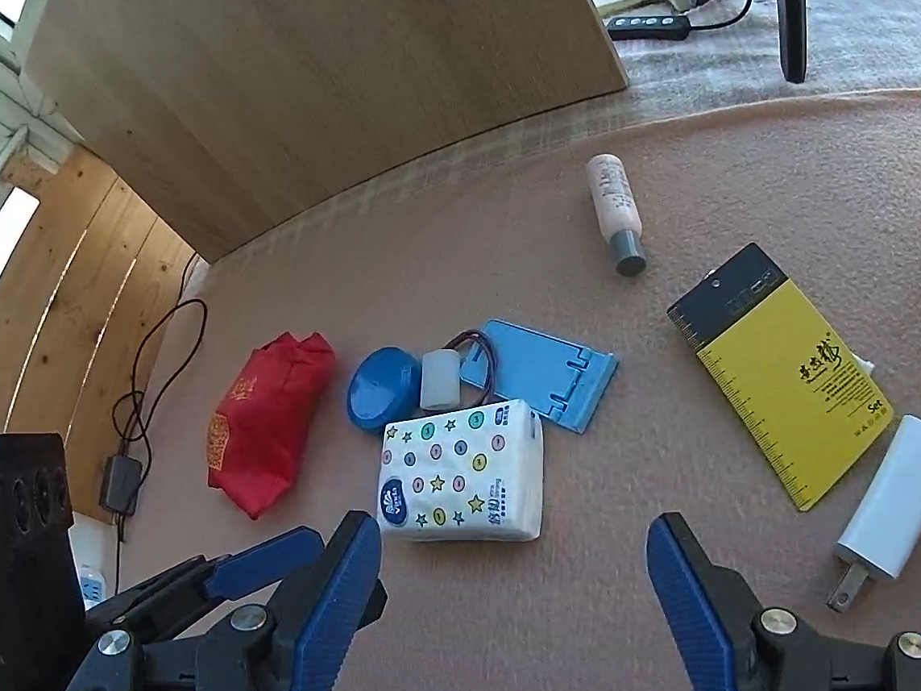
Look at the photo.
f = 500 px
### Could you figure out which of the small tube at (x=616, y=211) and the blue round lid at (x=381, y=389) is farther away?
the blue round lid

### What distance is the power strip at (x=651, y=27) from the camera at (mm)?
around 286 millimetres

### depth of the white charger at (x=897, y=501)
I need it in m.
around 0.111 metres

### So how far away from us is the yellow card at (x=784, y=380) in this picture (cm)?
around 16.6 centimetres

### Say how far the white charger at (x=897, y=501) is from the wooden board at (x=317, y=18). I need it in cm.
around 42.4 centimetres

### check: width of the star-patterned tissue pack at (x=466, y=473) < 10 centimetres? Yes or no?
yes

